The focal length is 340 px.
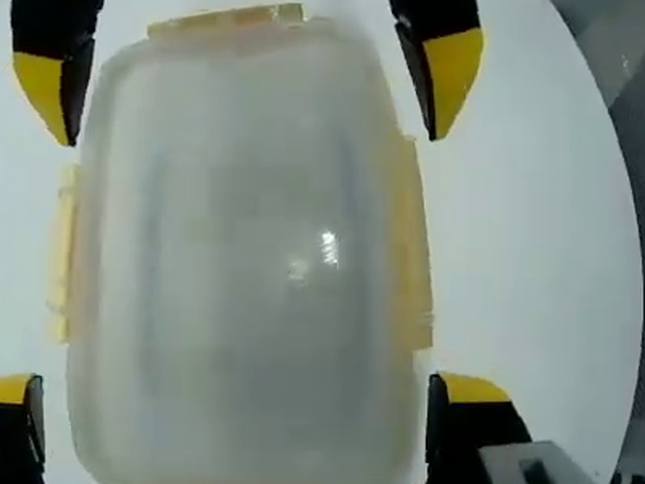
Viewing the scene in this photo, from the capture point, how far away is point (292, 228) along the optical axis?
6.30 inches

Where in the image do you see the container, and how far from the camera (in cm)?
(244,267), 15.4 cm

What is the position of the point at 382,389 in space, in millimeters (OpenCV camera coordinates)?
(31, 68, 149)

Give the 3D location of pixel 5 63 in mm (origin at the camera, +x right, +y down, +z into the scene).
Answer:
(-284, -166, 179)

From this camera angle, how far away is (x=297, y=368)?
14.6 cm

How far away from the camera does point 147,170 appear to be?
162 millimetres

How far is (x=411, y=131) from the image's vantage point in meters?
0.181

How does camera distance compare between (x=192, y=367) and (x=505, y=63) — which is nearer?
(x=192, y=367)

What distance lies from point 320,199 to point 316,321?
0.057 m

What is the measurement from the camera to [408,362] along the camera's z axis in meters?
0.154

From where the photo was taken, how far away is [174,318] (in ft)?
0.486

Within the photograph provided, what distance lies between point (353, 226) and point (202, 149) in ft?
0.285

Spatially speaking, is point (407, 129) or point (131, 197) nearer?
point (131, 197)

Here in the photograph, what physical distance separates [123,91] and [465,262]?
0.222m

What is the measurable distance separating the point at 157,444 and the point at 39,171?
187 mm

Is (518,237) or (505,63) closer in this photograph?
(518,237)

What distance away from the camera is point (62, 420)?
0.141m

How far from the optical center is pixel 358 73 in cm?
18.5
